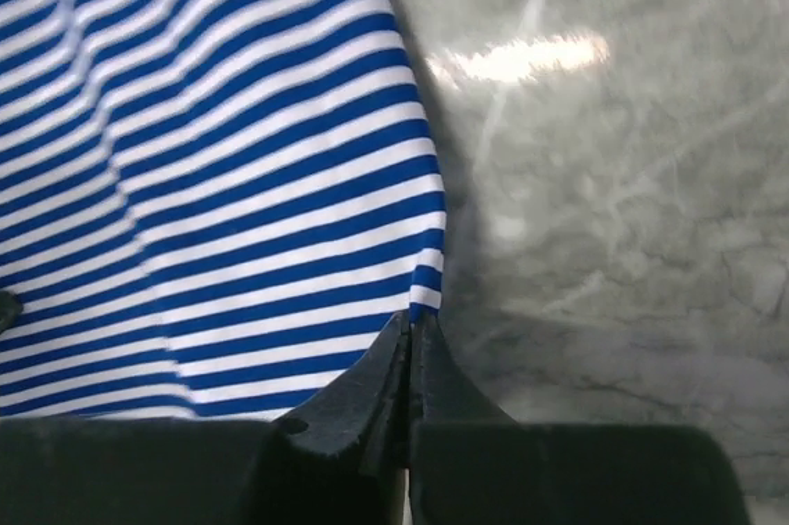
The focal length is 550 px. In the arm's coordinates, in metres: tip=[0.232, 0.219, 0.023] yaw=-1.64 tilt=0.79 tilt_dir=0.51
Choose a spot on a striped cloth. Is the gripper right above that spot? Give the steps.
Striped cloth: at (211, 201)
Going straight down, the gripper lands at: (437, 315)
Gap right in the picture ≈ -0.077 m
Gap up in the picture ≈ 0.030 m
Picture right, in the arm's axes = (cos(yaw), sin(yaw)) = (cos(-1.64), sin(-1.64)) = (-0.069, -0.998)
Picture up, in the arm's axes = (-sin(yaw), cos(yaw)) = (0.998, -0.069)
Move = gap right * picture right + gap up * picture up = -0.077 * (-0.069, -0.998) + 0.030 * (0.998, -0.069) = (0.035, 0.075) m
Target = tip + move = (0.232, 0.219) + (0.035, 0.075) = (0.267, 0.294) m
Distance to move = sqrt(0.035^2 + 0.075^2) = 0.083 m
Lined up (within 0.02 m)? 0.083 >= 0.02, so no
